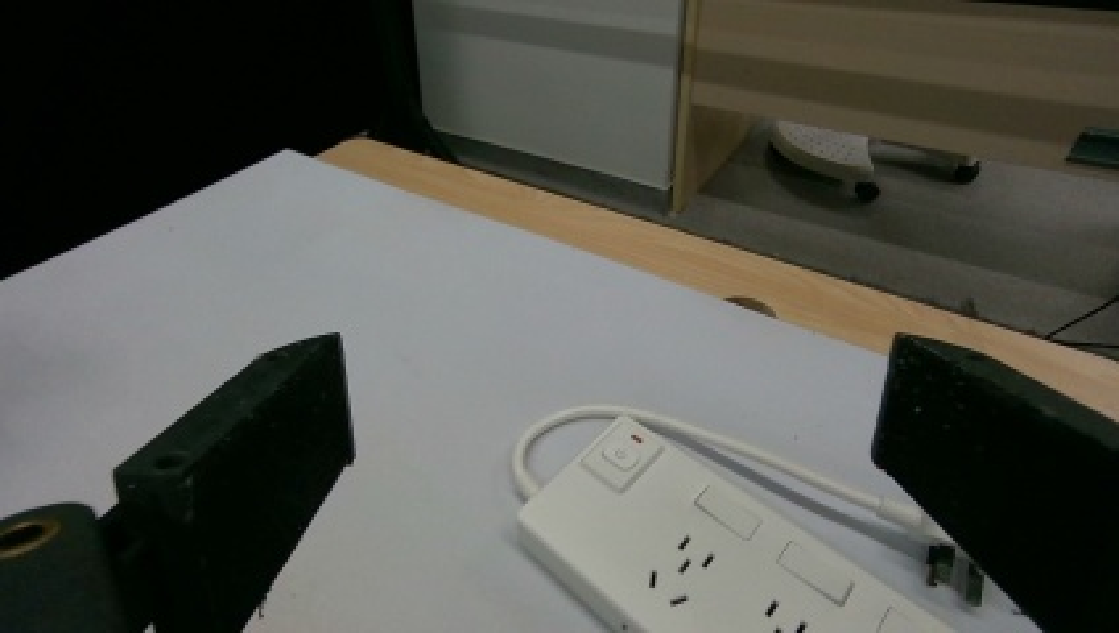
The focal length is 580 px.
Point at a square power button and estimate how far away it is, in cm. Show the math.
Location: (626, 447)
Endpoints: (602, 435), (641, 470)
Span in the image = √((641 - 602)² + (470 - 435)²) = 52 px
Physical span ≈ 2.8 cm
Distance = focal length · physical span / span in the image = 580 · 2.8 / 52 = 31.2 cm
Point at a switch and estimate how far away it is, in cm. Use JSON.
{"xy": [824, 578], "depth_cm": 24.7}
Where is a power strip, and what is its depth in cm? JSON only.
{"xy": [676, 557], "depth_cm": 26.0}
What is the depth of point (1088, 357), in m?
0.399
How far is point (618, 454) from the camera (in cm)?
30.0
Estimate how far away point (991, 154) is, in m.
1.208
